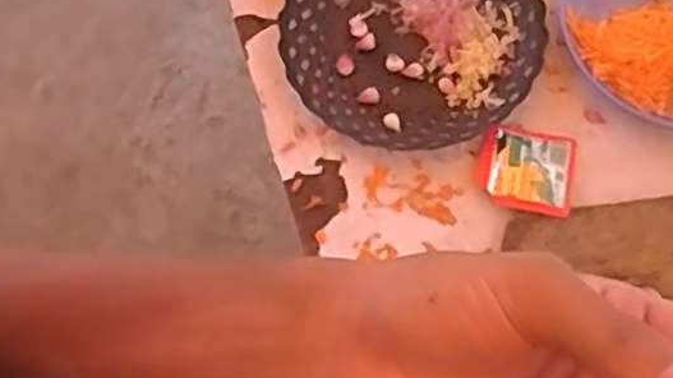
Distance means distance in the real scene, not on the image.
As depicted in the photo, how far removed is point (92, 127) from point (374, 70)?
997 millimetres

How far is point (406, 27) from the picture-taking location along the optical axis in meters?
0.758

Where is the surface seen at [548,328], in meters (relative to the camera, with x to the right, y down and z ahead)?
(0.057, 0.038, 0.223)

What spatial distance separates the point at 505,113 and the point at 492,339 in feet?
1.654

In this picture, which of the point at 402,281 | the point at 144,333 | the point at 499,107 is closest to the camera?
the point at 402,281

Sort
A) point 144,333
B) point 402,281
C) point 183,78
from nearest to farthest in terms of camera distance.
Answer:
point 402,281, point 144,333, point 183,78

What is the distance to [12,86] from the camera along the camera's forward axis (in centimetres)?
169.0

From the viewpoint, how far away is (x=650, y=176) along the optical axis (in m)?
0.701

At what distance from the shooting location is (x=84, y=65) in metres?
1.684

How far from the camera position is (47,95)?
166.2cm

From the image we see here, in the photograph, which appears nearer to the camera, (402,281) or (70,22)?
(402,281)

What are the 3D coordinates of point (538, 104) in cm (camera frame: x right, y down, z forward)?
(17.9, -7.5, 72.9)

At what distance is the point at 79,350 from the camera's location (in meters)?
0.315

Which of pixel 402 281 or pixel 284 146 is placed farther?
pixel 284 146

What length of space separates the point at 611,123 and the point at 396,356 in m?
0.531

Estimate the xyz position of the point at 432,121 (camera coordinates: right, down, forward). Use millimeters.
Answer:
(85, -59, 735)

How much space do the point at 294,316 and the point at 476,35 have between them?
0.529 metres

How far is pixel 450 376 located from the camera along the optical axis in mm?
245

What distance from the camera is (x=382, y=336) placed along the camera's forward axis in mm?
251

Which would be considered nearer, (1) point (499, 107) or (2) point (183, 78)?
(1) point (499, 107)

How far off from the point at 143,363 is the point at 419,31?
0.519m

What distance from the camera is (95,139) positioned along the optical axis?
5.255 feet

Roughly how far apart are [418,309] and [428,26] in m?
0.538
